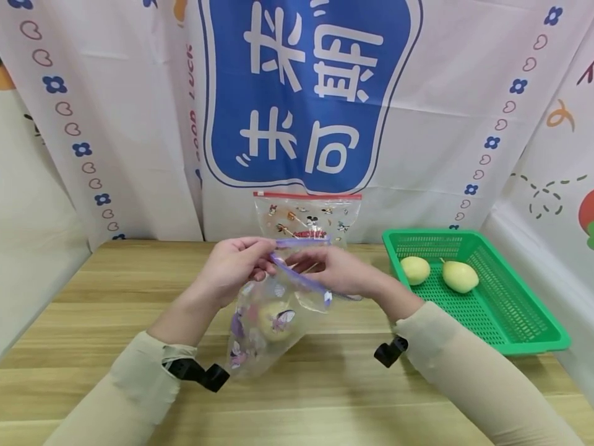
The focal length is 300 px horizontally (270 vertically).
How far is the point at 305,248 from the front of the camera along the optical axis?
0.471m

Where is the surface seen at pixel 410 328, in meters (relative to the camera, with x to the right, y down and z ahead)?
(0.140, 0.145, 0.355)

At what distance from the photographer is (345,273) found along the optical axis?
412 mm

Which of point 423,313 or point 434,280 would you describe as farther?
point 434,280

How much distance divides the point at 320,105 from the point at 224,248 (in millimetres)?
368

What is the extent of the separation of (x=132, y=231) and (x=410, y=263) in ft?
2.341

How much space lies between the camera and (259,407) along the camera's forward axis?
0.465m

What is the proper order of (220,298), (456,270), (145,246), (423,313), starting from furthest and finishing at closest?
(145,246)
(456,270)
(220,298)
(423,313)

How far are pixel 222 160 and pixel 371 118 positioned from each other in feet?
1.115

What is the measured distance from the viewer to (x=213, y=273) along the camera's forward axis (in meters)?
0.386

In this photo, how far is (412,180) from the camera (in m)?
0.733

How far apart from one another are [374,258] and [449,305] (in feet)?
0.701

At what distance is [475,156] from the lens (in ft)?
2.280

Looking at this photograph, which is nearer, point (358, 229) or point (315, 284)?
point (315, 284)

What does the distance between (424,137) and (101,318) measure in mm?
790

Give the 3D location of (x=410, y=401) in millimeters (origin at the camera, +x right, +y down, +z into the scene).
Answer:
(191, 334, 482)

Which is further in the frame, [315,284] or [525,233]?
[525,233]

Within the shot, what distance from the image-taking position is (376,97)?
620 millimetres

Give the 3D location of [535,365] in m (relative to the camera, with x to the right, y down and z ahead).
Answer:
(0.467, 0.311, 0.537)

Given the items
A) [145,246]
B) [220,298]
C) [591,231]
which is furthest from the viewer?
[145,246]

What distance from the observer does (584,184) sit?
1.702ft

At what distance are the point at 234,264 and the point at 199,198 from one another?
43.1 cm

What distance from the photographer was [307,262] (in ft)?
1.584
